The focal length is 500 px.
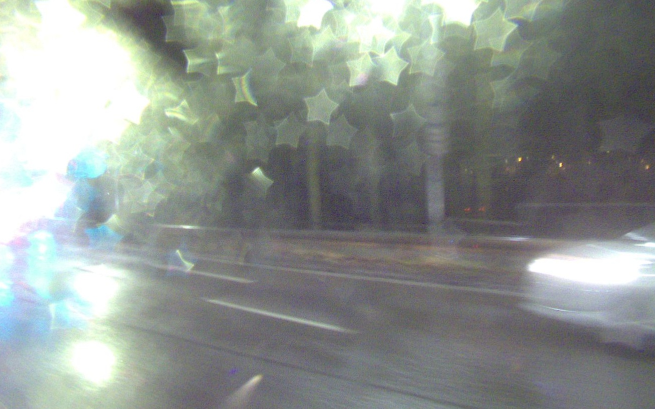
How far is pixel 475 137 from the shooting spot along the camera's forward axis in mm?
17547

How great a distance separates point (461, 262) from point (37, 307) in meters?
37.3

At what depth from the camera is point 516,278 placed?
8.51 m

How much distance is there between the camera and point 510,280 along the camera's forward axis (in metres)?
8.38

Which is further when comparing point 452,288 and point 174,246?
point 174,246

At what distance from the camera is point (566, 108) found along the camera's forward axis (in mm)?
24430

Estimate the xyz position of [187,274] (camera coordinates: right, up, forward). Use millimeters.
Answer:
(-2984, -1456, 10386)

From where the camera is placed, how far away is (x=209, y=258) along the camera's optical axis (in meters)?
13.8

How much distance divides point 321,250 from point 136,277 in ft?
14.0

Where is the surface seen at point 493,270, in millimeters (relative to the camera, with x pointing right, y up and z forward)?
(2867, -1121, 8951)

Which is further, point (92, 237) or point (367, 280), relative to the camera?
point (92, 237)

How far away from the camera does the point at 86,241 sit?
21100 mm

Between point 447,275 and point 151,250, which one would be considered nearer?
point 447,275

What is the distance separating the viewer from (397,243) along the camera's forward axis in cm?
1030

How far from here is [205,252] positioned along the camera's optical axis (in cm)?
1429

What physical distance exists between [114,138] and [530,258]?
79.8 ft

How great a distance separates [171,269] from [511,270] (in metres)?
7.16

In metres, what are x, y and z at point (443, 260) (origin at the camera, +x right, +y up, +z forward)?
(2.22, -1.05, 9.83)

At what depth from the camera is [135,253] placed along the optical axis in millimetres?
15863

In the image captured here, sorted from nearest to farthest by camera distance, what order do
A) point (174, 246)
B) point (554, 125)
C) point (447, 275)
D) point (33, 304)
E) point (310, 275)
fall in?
1. point (447, 275)
2. point (310, 275)
3. point (174, 246)
4. point (554, 125)
5. point (33, 304)

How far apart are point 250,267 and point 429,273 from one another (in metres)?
4.40

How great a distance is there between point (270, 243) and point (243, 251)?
966 millimetres

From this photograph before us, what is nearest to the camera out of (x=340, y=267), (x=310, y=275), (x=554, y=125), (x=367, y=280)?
(x=367, y=280)
